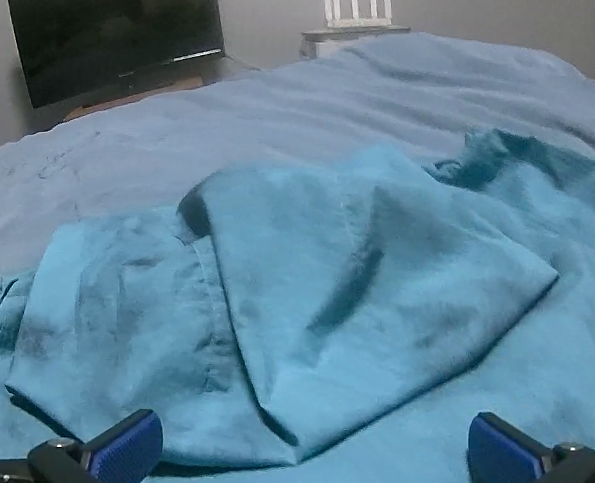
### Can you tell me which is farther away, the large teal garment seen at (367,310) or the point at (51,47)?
point at (51,47)

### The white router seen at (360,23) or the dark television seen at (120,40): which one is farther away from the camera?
white router

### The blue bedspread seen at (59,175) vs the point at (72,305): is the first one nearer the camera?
no

